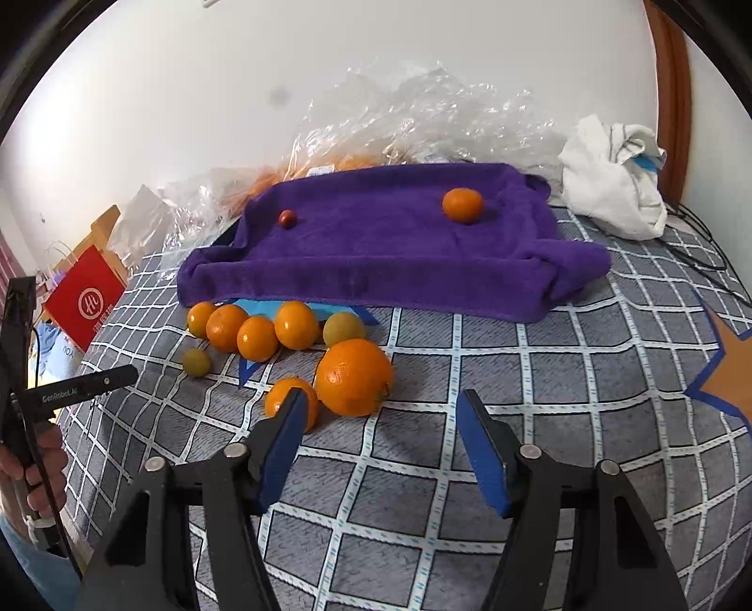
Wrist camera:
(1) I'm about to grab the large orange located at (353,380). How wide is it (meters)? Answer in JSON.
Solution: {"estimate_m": 0.038}
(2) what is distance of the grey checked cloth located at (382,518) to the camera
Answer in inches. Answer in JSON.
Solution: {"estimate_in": 4.4}
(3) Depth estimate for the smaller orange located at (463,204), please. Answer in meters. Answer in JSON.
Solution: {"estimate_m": 0.247}
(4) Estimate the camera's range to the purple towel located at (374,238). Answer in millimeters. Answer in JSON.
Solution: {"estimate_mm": 272}
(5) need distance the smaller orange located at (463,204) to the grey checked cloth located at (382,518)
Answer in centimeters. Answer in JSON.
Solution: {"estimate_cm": 25.3}
